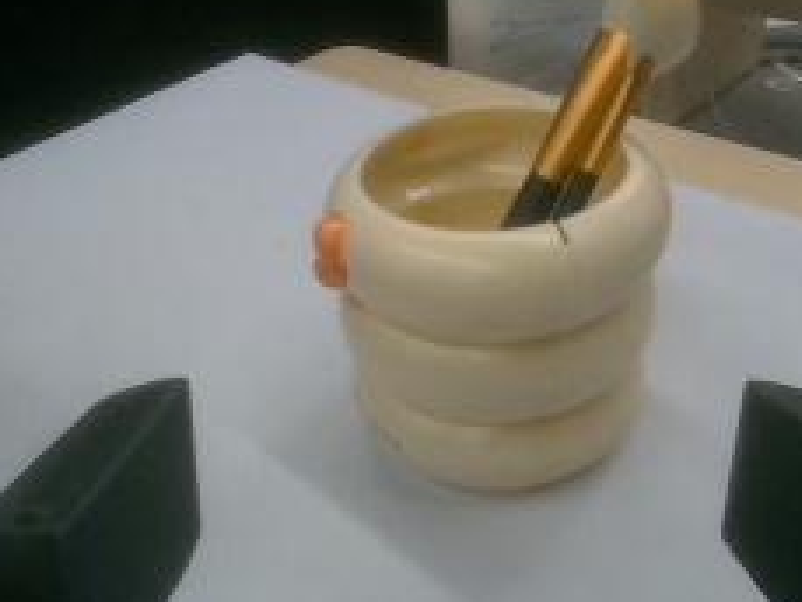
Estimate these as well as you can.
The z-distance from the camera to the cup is 20 centimetres.
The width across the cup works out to 10 centimetres.
